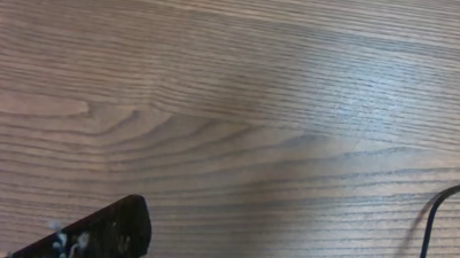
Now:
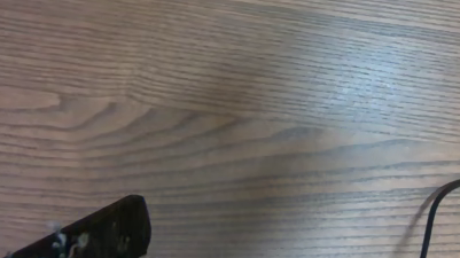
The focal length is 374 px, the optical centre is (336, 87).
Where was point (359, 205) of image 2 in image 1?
[363, 209]
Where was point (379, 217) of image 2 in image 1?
[381, 220]
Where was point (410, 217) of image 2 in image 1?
[410, 221]
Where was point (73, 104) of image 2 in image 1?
[101, 112]
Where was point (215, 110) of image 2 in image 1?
[230, 118]
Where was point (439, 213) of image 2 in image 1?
[438, 218]
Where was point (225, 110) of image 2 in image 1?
[239, 118]
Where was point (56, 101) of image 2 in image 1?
[85, 108]
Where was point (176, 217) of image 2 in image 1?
[192, 218]
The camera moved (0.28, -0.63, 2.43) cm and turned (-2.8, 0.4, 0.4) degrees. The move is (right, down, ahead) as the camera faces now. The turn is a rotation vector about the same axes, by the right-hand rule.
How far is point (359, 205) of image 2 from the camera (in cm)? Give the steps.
Match in image 1: (363, 209)
Lens distortion: small
Without the rotation = (363, 209) rotated by (2.8, -0.4, -0.4) degrees = (361, 189)
Shift in y = 189 - 205 = -16 px
Pixels from centre = 189 - 87 = 102 px
Depth = (focal length * move down - pixels from centre * move ahead) / shift = (374 * (-0.63) - 102 * 2.43) / (-16) = (-235.62 - 247.86) / (-16) = -483.48 / (-16) = 30.2 cm
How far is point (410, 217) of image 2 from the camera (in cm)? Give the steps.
Match in image 1: (410, 221)
Lens distortion: small
Without the rotation = (410, 221) rotated by (2.8, -0.4, -0.4) degrees = (407, 200)
Shift in y = 200 - 217 = -17 px
Pixels from centre = 200 - 87 = 113 px
Depth = (focal length * move down - pixels from centre * move ahead) / shift = (374 * (-0.63) - 113 * 2.43) / (-17) = (-235.62 - 274.59) / (-17) = -510.21 / (-17) = 30.0 cm
